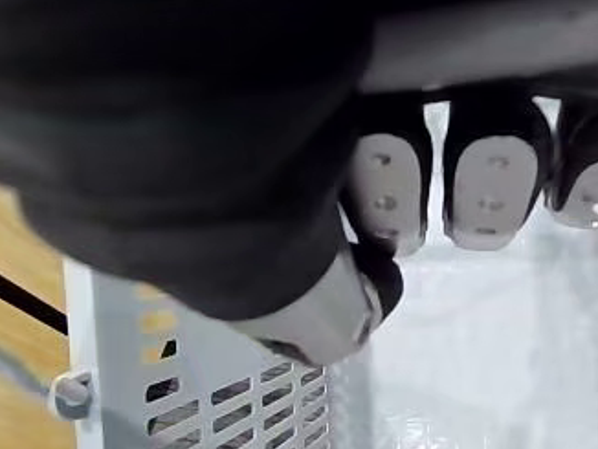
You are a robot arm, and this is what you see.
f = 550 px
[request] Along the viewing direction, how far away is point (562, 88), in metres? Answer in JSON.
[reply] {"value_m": 0.078}
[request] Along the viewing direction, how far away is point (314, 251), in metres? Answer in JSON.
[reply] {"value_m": 0.074}
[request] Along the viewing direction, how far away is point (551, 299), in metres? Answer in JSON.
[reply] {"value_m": 0.332}
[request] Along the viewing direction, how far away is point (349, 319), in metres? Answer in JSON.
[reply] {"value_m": 0.097}
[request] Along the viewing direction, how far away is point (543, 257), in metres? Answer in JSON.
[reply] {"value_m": 0.337}
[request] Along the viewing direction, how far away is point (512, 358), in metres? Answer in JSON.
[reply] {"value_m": 0.339}
